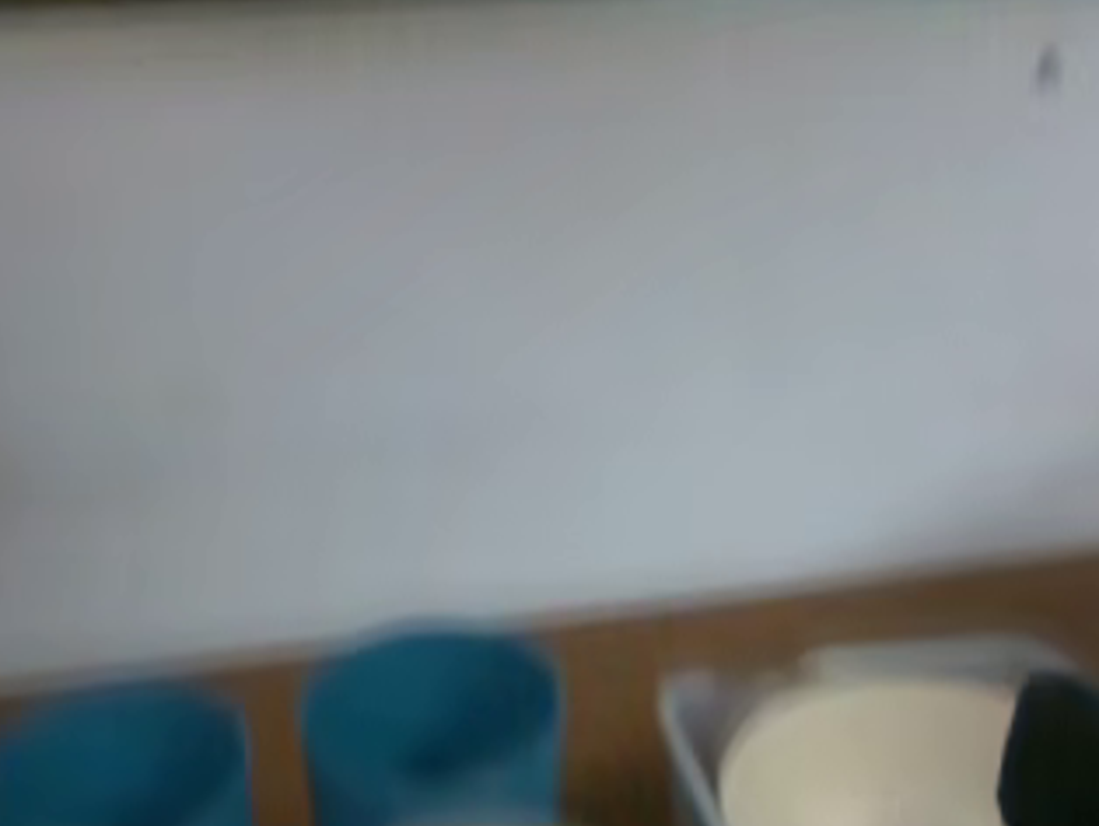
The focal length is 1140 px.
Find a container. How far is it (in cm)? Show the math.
Pixel: (435, 705)
Endpoints: (304, 766), (560, 709)
Span in the image = √((560 − 304)² + (766 − 709)²) = 262 px
Actual span ≈ 8.9 cm
Depth = focal length × actual span ÷ span in the image = 1140 × 8.9 ÷ 262 = 38.7 cm
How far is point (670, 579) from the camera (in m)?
0.692
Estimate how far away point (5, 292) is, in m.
0.574
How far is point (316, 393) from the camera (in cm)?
61.9
